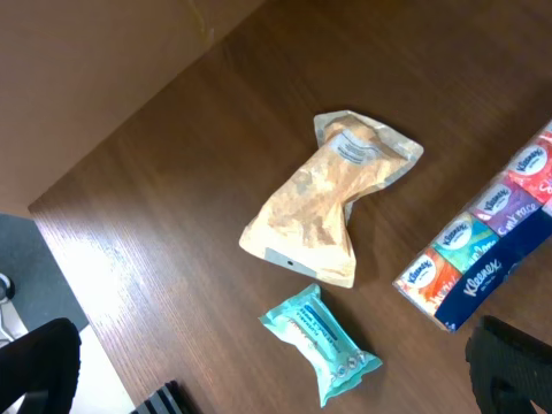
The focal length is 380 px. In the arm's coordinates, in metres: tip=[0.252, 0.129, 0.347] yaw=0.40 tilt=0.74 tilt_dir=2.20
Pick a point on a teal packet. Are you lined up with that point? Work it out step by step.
Teal packet: pixel (299, 321)
Spot straight below the gripper: (349, 315)
Gap right in the image ≈ -0.052 m
Gap up in the image ≈ -0.006 m
Image right, in the arm's axes = (cos(yaw), sin(yaw)) = (cos(0.40), sin(0.40)) = (0.921, 0.389)
Image up, in the arm's axes = (-sin(yaw), cos(yaw)) = (-0.389, 0.921)
Move = gap right × image right + gap up × image up = -0.052 × (0.921, 0.389) + (-0.006) × (-0.389, 0.921) = (-0.046, -0.026) m
Target = tip + move = (0.252, 0.129) + (-0.046, -0.026) = (0.206, 0.103) m
Length of the move = √((-0.046)² + (-0.026)²) = 0.053 m
Lined up (within 0.02 m)? 0.053 ≥ 0.02, so no
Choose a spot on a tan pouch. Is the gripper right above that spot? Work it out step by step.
Tan pouch: pixel (296, 236)
Spot straight below the gripper: (349, 315)
Gap right in the image ≈ -0.060 m
Gap up in the image ≈ 0.090 m
Image right, in the arm's axes = (cos(yaw), sin(yaw)) = (cos(0.40), sin(0.40)) = (0.921, 0.389)
Image up, in the arm's axes = (-sin(yaw), cos(yaw)) = (-0.389, 0.921)
Move = gap right × image right + gap up × image up = -0.060 × (0.921, 0.389) + 0.090 × (-0.389, 0.921) = (-0.090, 0.060) m
Target = tip + move = (0.252, 0.129) + (-0.090, 0.060) = (0.162, 0.189) m
Length of the move = √((-0.090)² + 0.060²) = 0.108 m
Lined up (within 0.02 m)? 0.108 ≥ 0.02, so no
